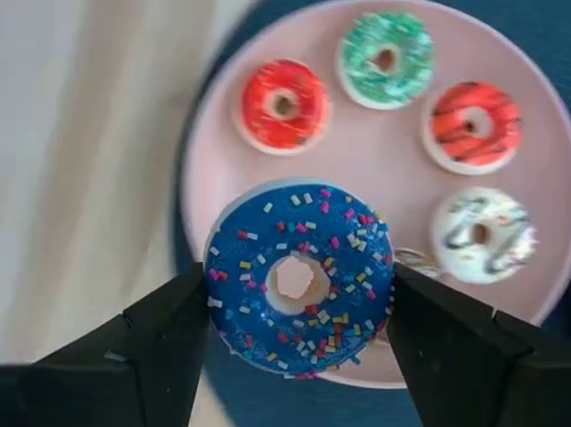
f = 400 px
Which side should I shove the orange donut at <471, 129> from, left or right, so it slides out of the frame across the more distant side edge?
Right

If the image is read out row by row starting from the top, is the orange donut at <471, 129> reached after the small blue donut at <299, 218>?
No

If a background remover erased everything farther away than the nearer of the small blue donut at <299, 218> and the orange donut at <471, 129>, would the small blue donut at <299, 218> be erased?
No

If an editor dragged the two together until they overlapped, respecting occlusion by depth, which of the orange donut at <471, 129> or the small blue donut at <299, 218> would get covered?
The orange donut

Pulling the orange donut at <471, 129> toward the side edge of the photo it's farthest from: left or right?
Left

